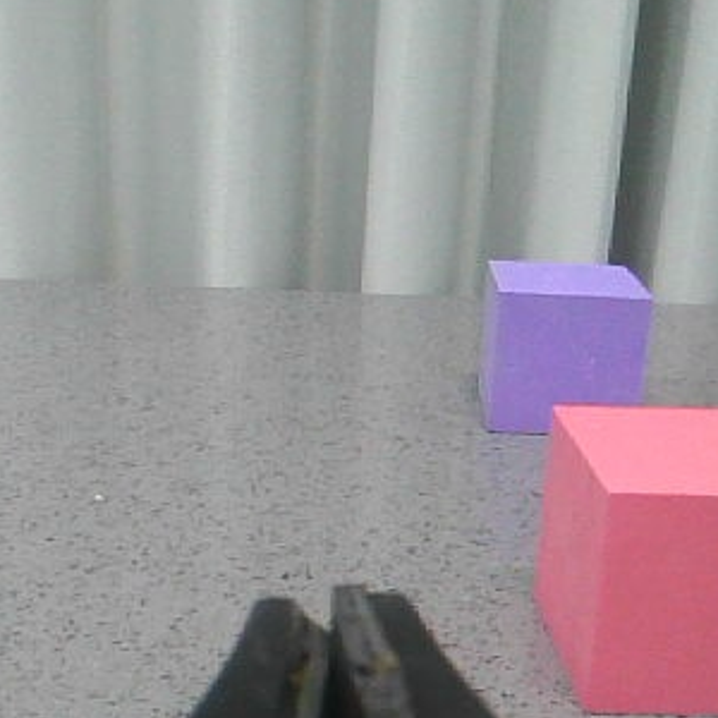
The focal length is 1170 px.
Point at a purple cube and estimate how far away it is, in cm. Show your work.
Pixel: (563, 348)
Opposite edges: (485, 345), (647, 352)
Apparent span = √((647 − 485)² + (352 − 345)²) = 162 px
Physical span ≈ 6.4 cm
Distance from the camera = focal length × physical span / apparent span = 1170 × 6.4 / 162 = 46.2 cm
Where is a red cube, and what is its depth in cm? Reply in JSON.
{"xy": [695, 563], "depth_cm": 27.7}
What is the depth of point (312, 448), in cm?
45.3
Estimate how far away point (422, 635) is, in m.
0.109
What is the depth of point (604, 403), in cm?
47.7
